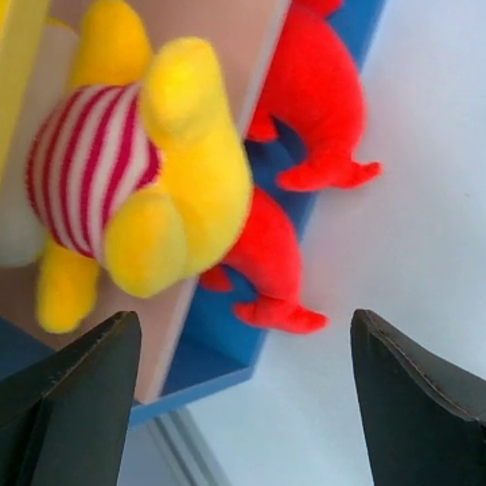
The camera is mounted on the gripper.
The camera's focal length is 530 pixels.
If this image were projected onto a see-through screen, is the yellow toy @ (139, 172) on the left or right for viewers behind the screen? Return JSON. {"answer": "right"}
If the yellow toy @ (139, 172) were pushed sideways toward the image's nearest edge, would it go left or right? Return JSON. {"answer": "left"}
